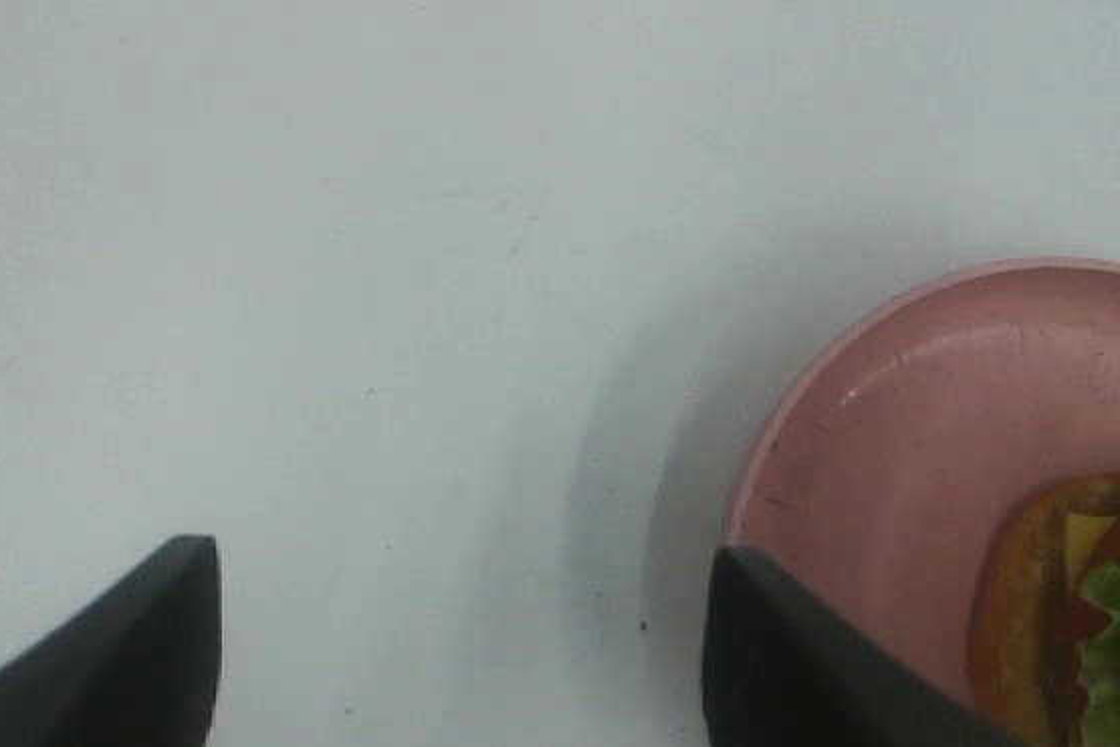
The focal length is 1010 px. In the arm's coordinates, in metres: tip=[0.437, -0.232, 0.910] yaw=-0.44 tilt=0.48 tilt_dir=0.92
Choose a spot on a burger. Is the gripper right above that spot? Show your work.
Burger: pixel (1062, 616)
Where the gripper would land: (393, 520)
Gap right in the picture ≈ 0.157 m
Gap up in the picture ≈ -0.018 m
Picture right, in the arm's axes = (cos(yaw), sin(yaw)) = (cos(-0.44), sin(-0.44)) = (0.905, -0.426)
Picture up, in the arm's axes = (-sin(yaw), cos(yaw)) = (0.426, 0.905)
Move = gap right * picture right + gap up * picture up = 0.157 * (0.905, -0.426) + (-0.018) * (0.426, 0.905) = (0.134, -0.083) m
New position = tip + move = (0.437, -0.232) + (0.134, -0.083) = (0.571, -0.315) m
Distance to move = sqrt(0.134^2 + (-0.083)^2) = 0.158 m
Lined up (within 0.02 m)? 0.158 >= 0.02, so no
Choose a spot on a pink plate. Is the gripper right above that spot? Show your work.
Pink plate: pixel (897, 451)
Where the gripper would land: (393, 520)
Gap right in the picture ≈ 0.145 m
Gap up in the picture ≈ 0.022 m
Picture right, in the arm's axes = (cos(yaw), sin(yaw)) = (cos(-0.44), sin(-0.44)) = (0.905, -0.426)
Picture up, in the arm's axes = (-sin(yaw), cos(yaw)) = (0.426, 0.905)
Move = gap right * picture right + gap up * picture up = 0.145 * (0.905, -0.426) + 0.022 * (0.426, 0.905) = (0.141, -0.042) m
New position = tip + move = (0.437, -0.232) + (0.141, -0.042) = (0.578, -0.274) m
Distance to move = sqrt(0.141^2 + (-0.042)^2) = 0.147 m
Lined up (within 0.02 m)? 0.147 >= 0.02, so no
